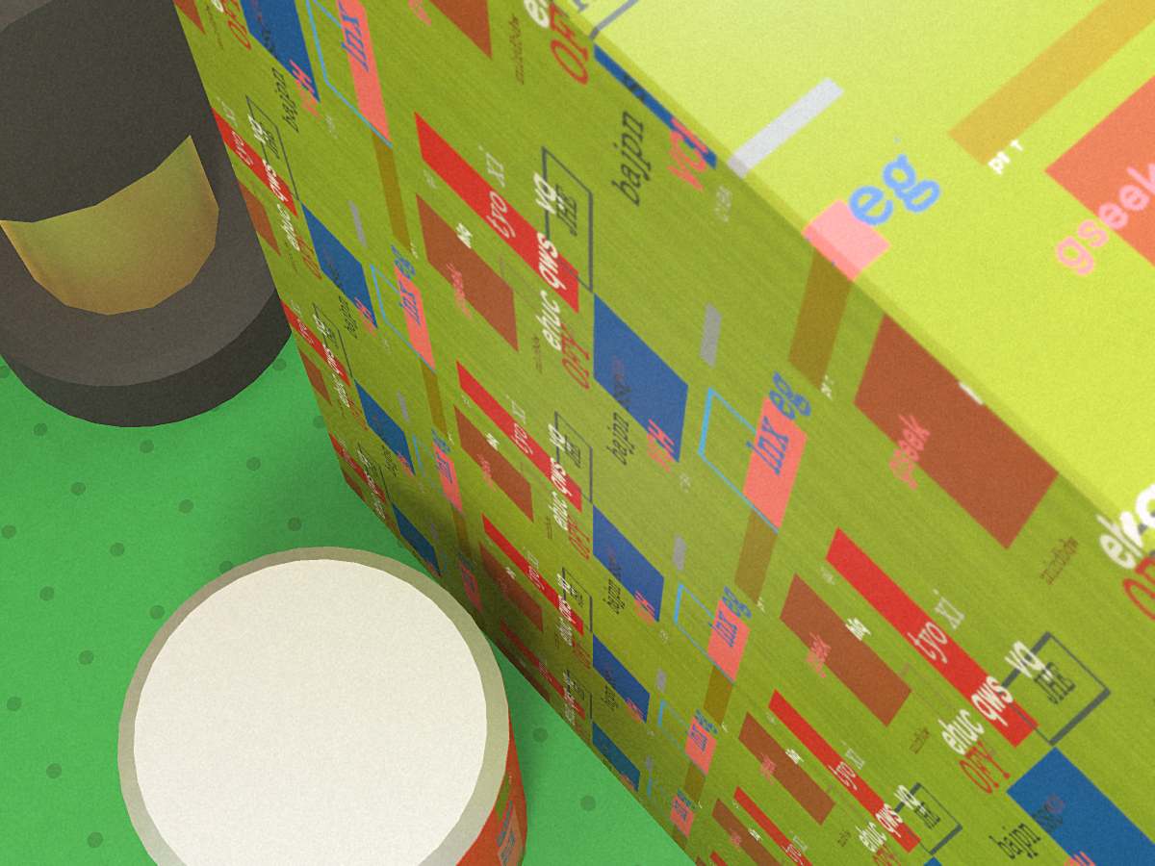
Next, the distance between the point at (1003, 487) and the point at (1065, 119). Use cm. 3.3 cm.
the depth at the point at (1003, 487)? Use cm. 15.7 cm.
depth check: the point at (206, 160) vs the point at (1065, 119), which is farther The point at (206, 160).
Camera distance of the point at (112, 205)? Use cm. 40.6 cm.
What's nearer the camera in this picture, the point at (119, 353) or the point at (1153, 197)? The point at (1153, 197).
From where this photo was taken, how far away is the point at (740, 166)? Use cm. 15.7 cm.
